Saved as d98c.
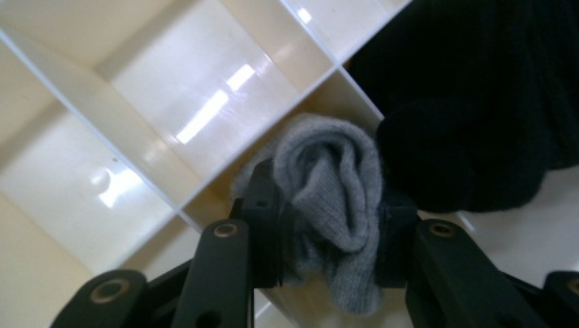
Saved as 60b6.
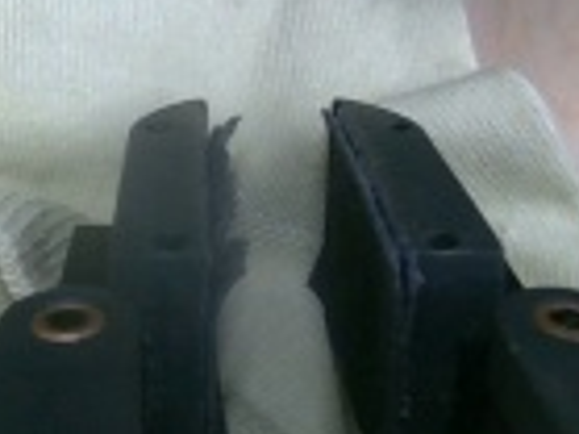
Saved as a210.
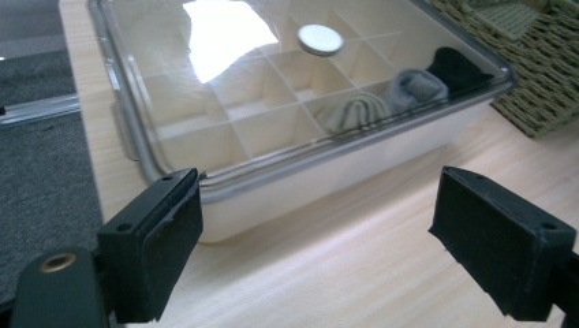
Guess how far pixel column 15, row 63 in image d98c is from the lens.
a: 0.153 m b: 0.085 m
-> b
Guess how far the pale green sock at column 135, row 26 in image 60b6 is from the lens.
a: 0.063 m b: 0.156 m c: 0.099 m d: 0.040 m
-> c
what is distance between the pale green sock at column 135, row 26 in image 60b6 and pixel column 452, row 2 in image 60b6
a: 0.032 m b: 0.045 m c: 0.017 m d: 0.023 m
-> b
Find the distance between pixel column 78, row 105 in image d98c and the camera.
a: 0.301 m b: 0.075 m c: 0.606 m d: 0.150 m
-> b
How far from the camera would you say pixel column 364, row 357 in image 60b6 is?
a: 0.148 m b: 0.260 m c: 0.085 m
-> c
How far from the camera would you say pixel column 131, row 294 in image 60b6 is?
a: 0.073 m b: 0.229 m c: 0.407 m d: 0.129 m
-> a
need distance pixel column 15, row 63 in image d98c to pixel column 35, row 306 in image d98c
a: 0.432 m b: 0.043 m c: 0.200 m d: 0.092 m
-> d
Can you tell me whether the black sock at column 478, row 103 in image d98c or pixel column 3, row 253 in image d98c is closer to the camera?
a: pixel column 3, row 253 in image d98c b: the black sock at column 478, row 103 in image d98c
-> b
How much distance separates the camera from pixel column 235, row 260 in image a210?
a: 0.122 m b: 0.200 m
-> b
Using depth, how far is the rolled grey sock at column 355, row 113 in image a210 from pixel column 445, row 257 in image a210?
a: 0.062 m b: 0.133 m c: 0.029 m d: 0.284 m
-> b
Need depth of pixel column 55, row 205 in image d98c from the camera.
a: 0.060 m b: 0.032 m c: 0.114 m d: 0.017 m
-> c
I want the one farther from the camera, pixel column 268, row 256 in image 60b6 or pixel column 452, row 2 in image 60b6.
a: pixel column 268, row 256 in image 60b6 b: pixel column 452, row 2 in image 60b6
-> b
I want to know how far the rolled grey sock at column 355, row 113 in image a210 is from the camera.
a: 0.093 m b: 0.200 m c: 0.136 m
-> b
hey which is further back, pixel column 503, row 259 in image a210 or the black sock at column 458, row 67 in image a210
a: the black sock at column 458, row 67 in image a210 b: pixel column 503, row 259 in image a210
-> a
